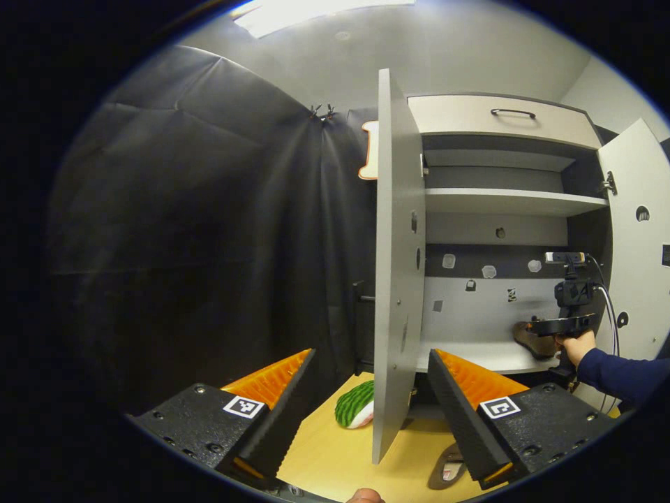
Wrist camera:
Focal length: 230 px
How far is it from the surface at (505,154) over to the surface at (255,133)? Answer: Around 78.9 centimetres.
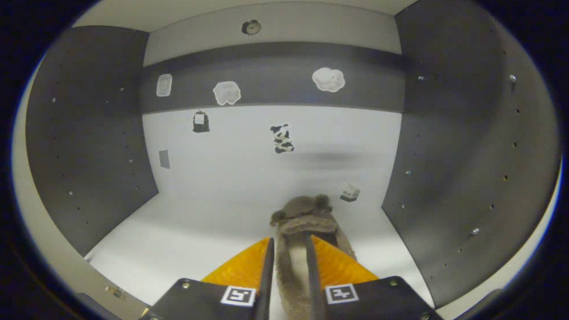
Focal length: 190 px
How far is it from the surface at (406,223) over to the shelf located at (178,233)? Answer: Around 37.8 centimetres.
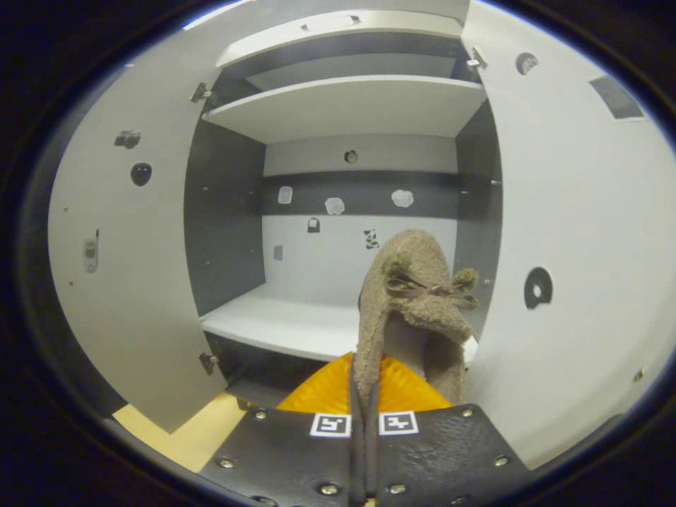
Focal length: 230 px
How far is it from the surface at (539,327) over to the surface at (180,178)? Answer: Around 52.5 centimetres.
